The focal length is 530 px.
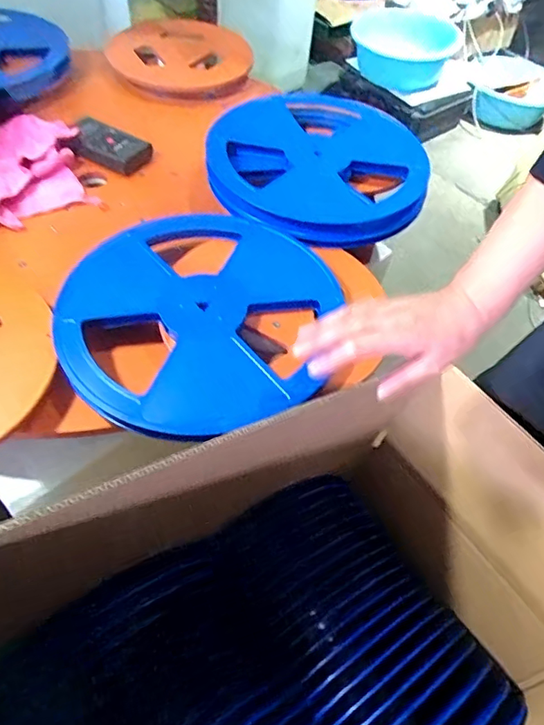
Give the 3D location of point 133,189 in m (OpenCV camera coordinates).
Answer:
(-0.211, -0.263, 0.804)

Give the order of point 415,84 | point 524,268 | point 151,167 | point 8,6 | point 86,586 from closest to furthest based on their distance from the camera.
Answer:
point 524,268, point 86,586, point 151,167, point 8,6, point 415,84

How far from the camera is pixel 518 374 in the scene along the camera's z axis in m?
0.61

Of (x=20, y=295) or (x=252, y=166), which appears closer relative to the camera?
(x=20, y=295)

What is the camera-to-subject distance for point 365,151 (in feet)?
2.55

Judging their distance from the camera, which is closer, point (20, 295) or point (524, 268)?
point (524, 268)

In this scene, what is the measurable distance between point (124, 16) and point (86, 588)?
1354 mm

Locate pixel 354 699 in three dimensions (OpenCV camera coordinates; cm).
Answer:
(8.7, 35.8, 56.0)

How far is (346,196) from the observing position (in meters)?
0.73

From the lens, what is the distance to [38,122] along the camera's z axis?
2.707ft

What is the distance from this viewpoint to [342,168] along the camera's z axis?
760mm

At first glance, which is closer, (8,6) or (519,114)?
(8,6)

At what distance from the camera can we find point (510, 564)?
0.64m

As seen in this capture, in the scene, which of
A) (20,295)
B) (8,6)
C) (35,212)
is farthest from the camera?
(8,6)

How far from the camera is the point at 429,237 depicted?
5.246 ft

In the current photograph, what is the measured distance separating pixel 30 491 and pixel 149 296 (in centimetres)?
25.9

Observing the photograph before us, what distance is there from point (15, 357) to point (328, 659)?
0.48m

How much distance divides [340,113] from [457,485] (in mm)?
597

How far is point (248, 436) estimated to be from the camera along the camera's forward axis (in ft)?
1.62

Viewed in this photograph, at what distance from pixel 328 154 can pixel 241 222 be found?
0.19 meters

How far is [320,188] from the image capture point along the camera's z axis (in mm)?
736

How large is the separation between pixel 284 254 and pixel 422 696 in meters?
0.53

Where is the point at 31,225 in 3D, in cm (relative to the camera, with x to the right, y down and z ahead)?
(-33.3, -19.0, 73.0)
